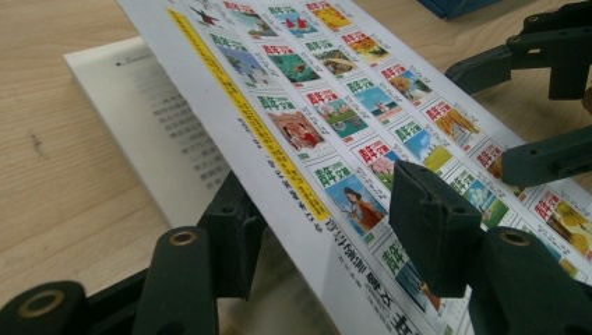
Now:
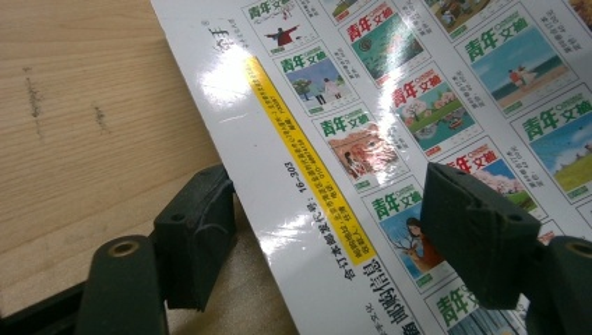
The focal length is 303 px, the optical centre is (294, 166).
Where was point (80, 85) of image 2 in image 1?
[15, 115]
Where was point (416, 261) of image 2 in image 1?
moved
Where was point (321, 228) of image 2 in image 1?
moved
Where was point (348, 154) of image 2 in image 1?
moved
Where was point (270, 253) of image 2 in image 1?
moved
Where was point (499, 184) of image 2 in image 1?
hidden
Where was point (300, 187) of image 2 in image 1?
moved
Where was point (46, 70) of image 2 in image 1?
out of view
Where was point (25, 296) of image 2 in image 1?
out of view
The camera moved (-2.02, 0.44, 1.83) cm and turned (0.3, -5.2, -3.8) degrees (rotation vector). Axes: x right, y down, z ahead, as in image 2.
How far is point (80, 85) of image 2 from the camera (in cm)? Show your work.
In image 1: (15, 115)
Lens distortion: small
Without the rotation = (15, 115) rotated by (-0.3, 5.2, 3.8) degrees = (66, 104)
Parallax in y = 104 - 85 = 19 px
Pixels from centre = 104 - 166 = -62 px
Depth = (focal length * move down - pixels from centre * move ahead) / parallax = (303 * 0.44 - (-62) * 1.83) / 19 = (133.32 - (-113.46)) / 19 = 246.78 / 19 = 13.0 cm
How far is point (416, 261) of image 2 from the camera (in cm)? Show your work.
In image 1: it moved, so can't triangulate
Depth: about 8.8 cm
